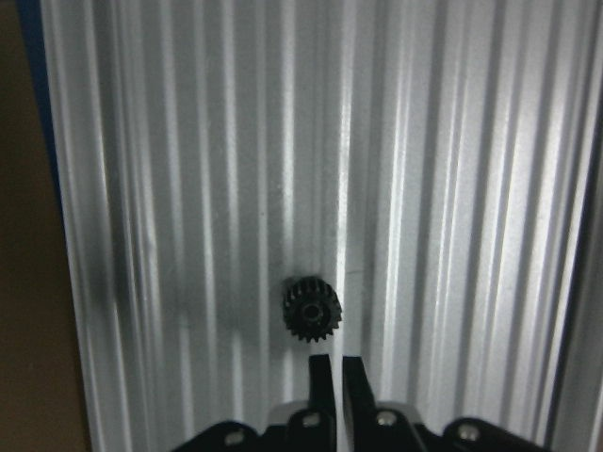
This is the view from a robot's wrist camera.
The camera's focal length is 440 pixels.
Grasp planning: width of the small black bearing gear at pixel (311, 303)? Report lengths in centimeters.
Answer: approx. 2.0 cm
